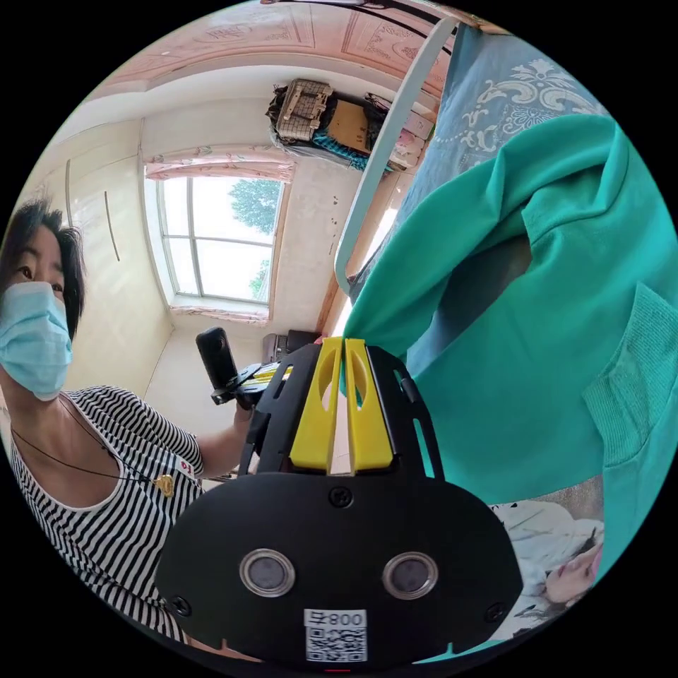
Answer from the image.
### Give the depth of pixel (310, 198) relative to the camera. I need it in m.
2.15 meters

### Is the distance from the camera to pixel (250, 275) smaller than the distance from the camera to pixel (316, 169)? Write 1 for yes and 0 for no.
0

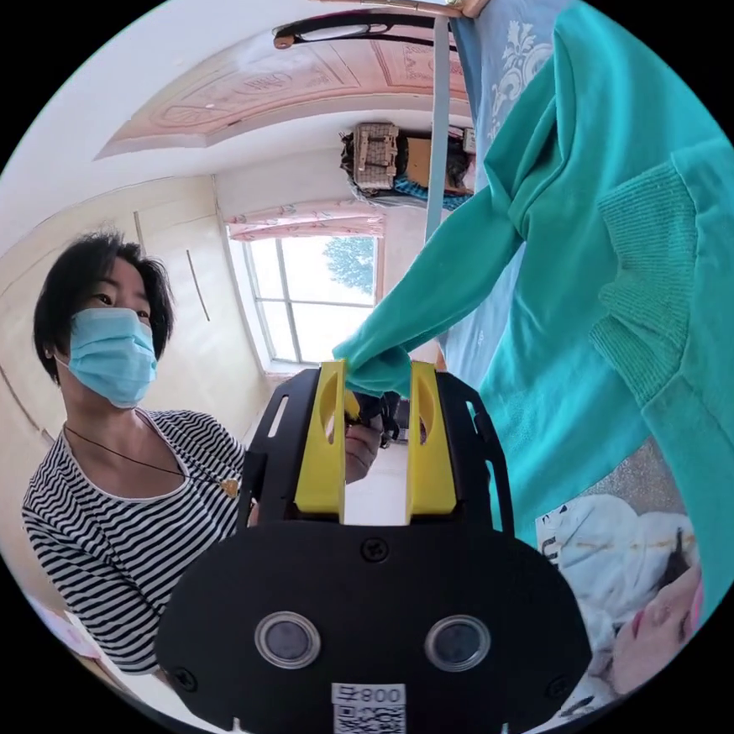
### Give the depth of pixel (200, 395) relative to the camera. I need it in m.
3.01 meters

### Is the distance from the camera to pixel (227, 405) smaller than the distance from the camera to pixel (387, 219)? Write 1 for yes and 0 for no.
0

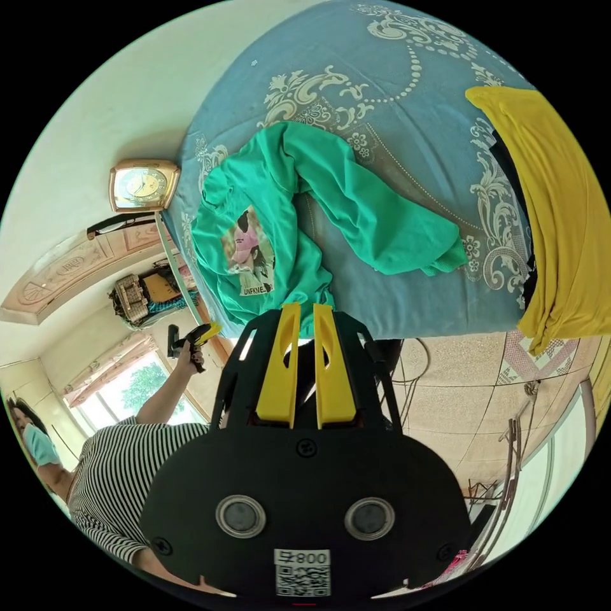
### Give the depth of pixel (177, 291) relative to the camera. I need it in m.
2.19 meters

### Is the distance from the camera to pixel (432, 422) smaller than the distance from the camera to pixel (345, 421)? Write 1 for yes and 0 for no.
0

